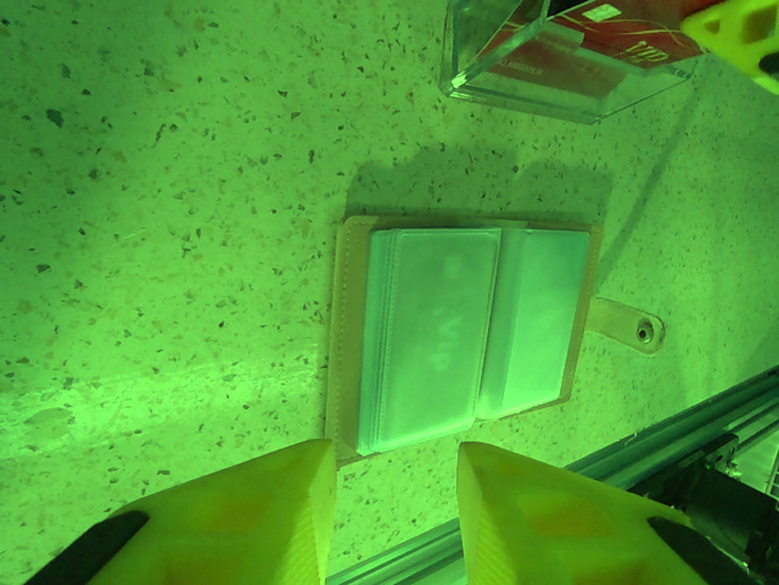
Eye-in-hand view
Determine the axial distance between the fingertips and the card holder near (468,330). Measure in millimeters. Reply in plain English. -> About 114 millimetres along the axis.
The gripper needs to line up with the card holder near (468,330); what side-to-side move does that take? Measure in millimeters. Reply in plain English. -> About 32 millimetres right, I think.
